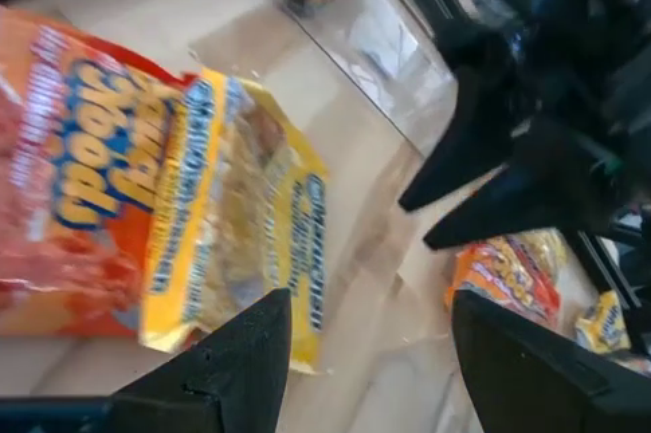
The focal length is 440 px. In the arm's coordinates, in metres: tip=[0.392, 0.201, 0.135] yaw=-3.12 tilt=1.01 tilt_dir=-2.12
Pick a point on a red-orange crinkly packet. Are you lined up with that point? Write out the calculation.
Red-orange crinkly packet: at (28, 203)
Where the gripper would land, going straight down: (167, 368)
Offset right in the picture ≈ -0.072 m
Offset up in the picture ≈ 0.045 m
Picture right, in the arm's axes = (cos(yaw), sin(yaw)) = (cos(-3.12), sin(-3.12)) = (-1.000, -0.022)
Picture up, in the arm's axes = (-sin(yaw), cos(yaw)) = (0.022, -1.000)
Move = offset right × picture right + offset up × picture up = -0.072 × (-1.000, -0.022) + 0.045 × (0.022, -1.000) = (0.073, -0.043) m
Target = tip + move = (0.392, 0.201) + (0.073, -0.043) = (0.465, 0.158) m
Length of the move = √(0.073² + (-0.043)²) = 0.085 m
Lined up (within 0.02 m)? 0.085 ≥ 0.02, so no
